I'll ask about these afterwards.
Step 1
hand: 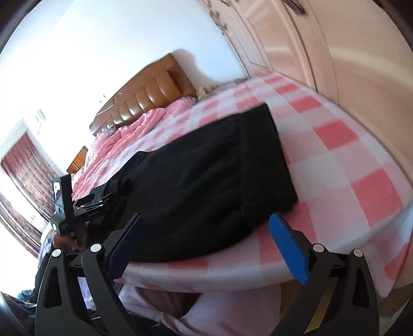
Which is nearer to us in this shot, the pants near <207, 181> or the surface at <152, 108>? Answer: The pants near <207, 181>, I think.
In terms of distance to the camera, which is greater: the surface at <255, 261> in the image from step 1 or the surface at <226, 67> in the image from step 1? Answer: The surface at <226, 67> in the image from step 1 is deeper.
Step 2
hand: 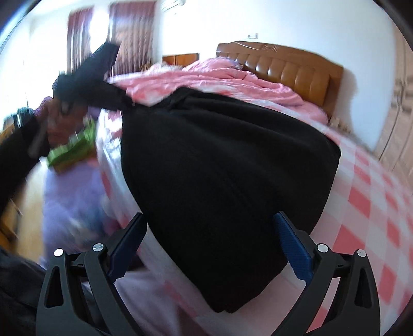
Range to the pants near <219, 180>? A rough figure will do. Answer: 127 mm.
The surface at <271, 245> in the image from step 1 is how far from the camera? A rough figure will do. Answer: The camera is 135 mm from the surface at <271, 245> in the image from step 1.
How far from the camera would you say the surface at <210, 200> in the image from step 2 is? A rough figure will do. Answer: I'd estimate 120 mm.
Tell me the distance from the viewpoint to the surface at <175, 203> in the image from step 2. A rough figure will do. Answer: I'd say 121 mm.
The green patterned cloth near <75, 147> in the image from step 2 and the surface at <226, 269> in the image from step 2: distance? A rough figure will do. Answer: Close to 455 mm.
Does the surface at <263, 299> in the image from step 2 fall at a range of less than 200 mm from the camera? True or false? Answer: true
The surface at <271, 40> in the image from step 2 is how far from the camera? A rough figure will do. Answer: Close to 1311 mm.
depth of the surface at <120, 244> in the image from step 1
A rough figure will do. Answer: 72 mm from the camera.
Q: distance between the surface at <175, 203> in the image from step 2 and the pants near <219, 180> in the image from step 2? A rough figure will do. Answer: Roughly 40 mm in a straight line.
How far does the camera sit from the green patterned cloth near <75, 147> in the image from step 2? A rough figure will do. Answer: Somewhere near 318 mm.
